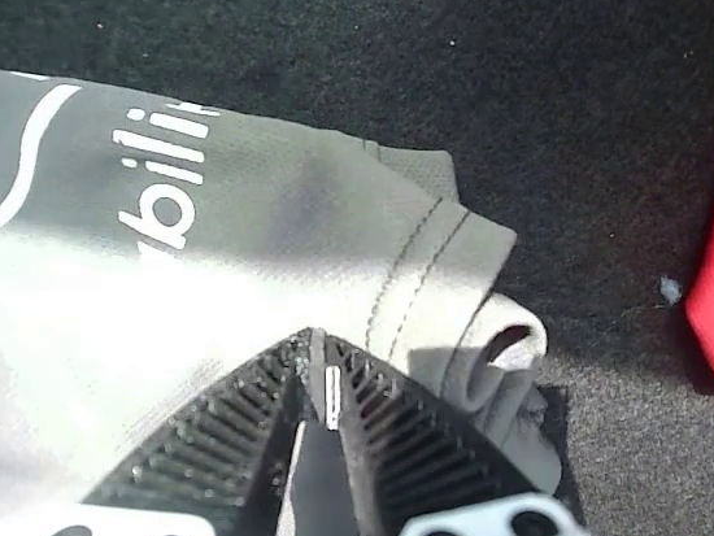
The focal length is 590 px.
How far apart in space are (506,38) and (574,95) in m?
0.02

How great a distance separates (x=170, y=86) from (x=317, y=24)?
0.04 m

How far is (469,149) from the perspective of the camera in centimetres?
16.5

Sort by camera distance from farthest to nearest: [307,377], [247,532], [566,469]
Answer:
[566,469], [307,377], [247,532]

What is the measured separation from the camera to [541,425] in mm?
191

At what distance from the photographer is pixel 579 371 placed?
0.608 ft

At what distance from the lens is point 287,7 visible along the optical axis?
0.16m

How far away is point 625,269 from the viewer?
174 mm

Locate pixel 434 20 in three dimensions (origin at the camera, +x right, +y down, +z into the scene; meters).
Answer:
(0.021, -0.066, 0.156)

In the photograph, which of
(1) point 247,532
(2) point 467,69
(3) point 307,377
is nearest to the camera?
(1) point 247,532

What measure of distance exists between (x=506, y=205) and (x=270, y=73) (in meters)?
0.08

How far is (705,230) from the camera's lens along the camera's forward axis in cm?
17.0

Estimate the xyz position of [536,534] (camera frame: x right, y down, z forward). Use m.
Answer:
(0.025, 0.036, 0.083)

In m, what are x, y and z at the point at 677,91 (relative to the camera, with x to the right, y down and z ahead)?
(0.086, -0.047, 0.158)

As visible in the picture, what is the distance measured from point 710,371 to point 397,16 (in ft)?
0.46

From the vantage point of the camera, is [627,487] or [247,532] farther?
[627,487]

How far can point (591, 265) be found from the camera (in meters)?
0.17

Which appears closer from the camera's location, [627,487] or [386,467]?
[386,467]

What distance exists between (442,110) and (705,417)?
0.13m

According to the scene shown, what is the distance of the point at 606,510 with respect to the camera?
200 millimetres

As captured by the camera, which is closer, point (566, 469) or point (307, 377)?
point (307, 377)

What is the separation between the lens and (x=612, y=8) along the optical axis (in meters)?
0.15

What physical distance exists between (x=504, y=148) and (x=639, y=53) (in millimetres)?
42
